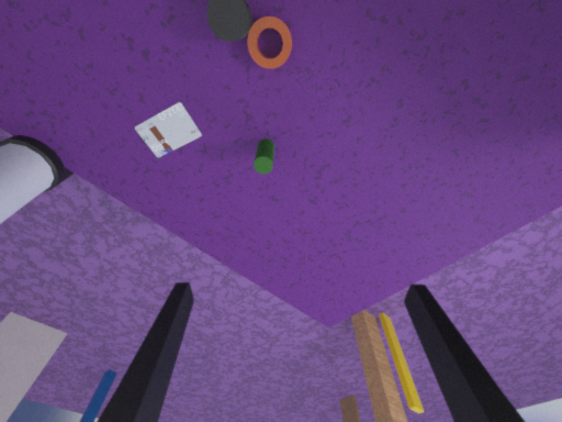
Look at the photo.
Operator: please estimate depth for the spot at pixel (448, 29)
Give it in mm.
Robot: 326 millimeters
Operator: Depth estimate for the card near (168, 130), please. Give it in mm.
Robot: 400 millimeters
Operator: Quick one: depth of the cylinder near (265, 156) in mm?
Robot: 352 millimeters
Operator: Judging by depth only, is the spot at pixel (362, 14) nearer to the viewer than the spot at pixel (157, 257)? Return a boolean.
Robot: True
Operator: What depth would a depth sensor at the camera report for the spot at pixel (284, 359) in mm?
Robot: 2513 millimeters
